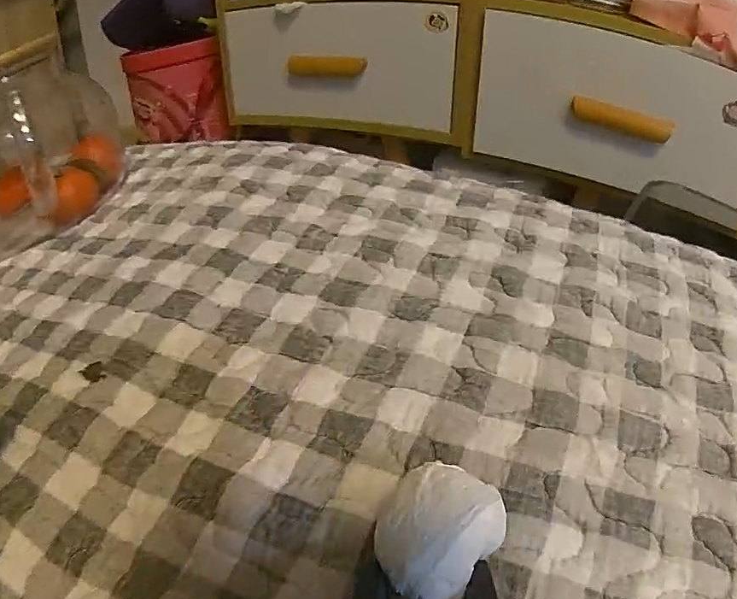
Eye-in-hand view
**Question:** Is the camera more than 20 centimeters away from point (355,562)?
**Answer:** no

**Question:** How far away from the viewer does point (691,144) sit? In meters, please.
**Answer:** 0.512 meters

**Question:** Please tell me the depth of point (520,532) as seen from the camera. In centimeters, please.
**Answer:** 12.6 centimeters

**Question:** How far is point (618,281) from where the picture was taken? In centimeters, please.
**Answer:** 21.9 centimeters

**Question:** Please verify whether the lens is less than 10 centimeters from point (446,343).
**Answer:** no

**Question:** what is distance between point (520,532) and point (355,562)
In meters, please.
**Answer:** 0.045 meters

